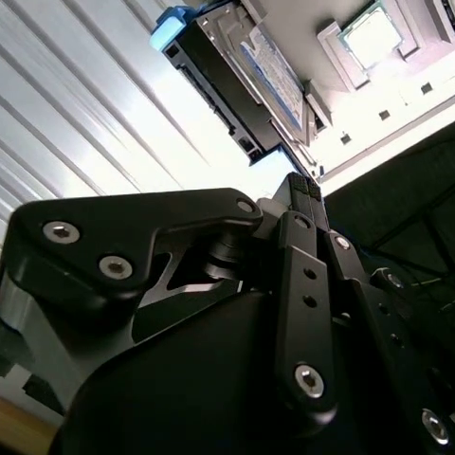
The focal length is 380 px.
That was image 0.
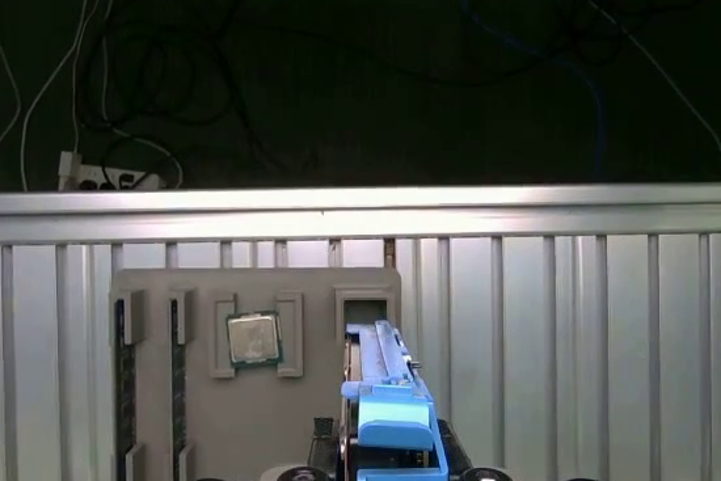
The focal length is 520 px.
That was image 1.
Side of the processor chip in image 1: left.
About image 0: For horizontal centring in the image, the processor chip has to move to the left.
